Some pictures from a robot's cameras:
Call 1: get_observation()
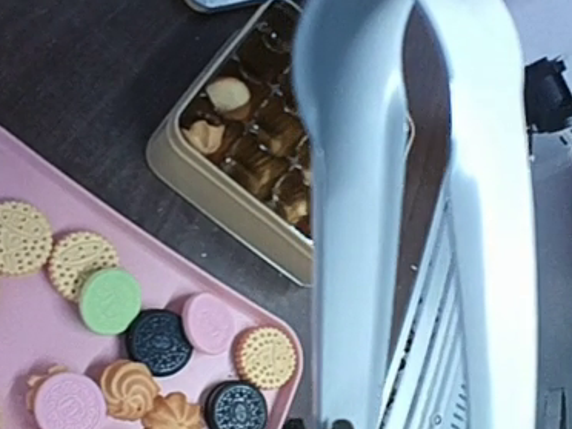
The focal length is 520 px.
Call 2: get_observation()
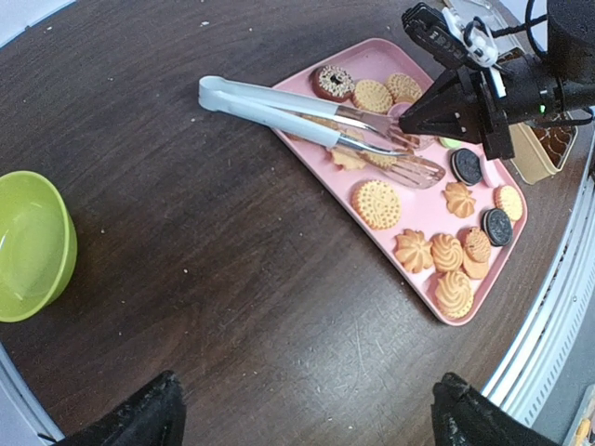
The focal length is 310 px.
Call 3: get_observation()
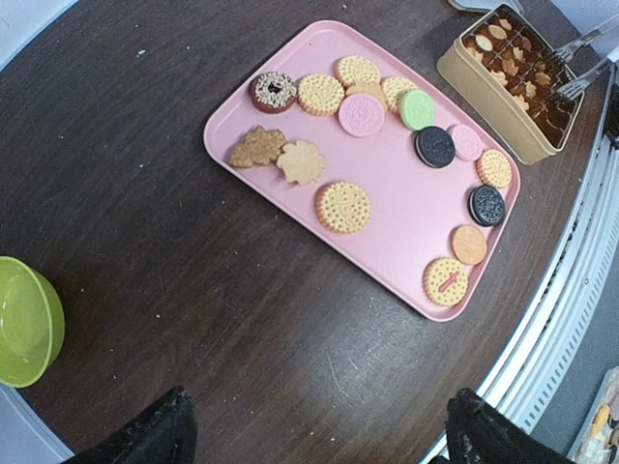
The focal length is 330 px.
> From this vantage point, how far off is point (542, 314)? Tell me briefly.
33 cm.
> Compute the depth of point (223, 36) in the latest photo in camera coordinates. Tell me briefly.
Around 30 cm.
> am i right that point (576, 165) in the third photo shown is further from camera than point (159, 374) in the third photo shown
Yes
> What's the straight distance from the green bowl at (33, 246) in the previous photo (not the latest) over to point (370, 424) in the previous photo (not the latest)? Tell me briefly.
Looks like 34 cm.
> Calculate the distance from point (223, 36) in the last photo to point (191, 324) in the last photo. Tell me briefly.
Roughly 30 cm.
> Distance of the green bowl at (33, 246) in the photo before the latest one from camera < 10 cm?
No
